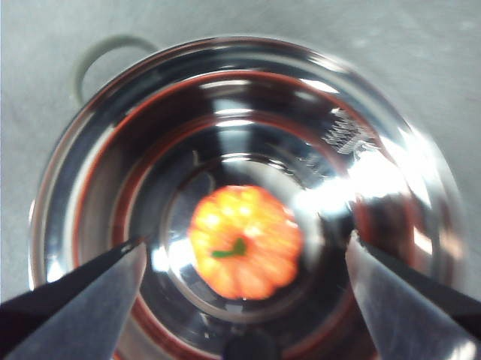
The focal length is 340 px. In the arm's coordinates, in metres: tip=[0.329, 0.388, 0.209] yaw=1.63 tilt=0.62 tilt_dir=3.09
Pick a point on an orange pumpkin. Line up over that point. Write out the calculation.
Orange pumpkin: at (245, 240)
Spot straight below the gripper: (234, 250)
Offset right in the image: about 0.007 m
Offset up in the image: about 0.007 m
Image right, in the arm's axes = (cos(yaw), sin(yaw)) = (cos(1.63), sin(1.63)) = (-0.059, 0.998)
Image up, in the arm's axes = (-sin(yaw), cos(yaw)) = (-0.998, -0.059)
Move = offset right * image right + offset up * image up = 0.007 * (-0.059, 0.998) + 0.007 * (-0.998, -0.059) = (-0.007, 0.007) m
Goal = tip + move = (0.329, 0.388) + (-0.007, 0.007) = (0.322, 0.395) m
Length of the move = sqrt((-0.007)^2 + 0.007^2) = 0.010 m
Lined up to begin with (within 0.02 m)? 0.010 < 0.02, so yes
